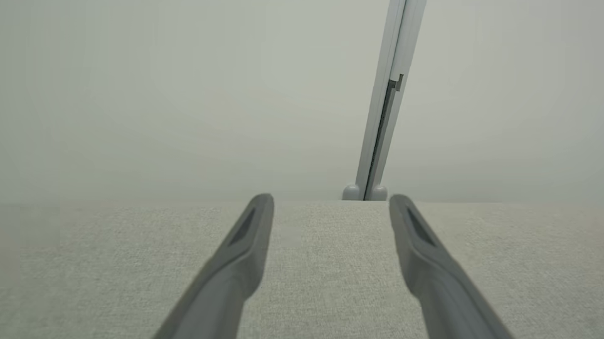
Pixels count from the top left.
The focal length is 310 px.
Along the camera's optical axis, how much farther is the surface at [496, 111] than the surface at [47, 36]?
Just about 10.0 centimeters.
Which has the larger depth value, the surface at [227, 166] or the surface at [423, 24]?
The surface at [227, 166] is farther.
Which object, the surface at [369, 116] or the surface at [314, 273], has more distance to the camera?
The surface at [369, 116] sits farther back.
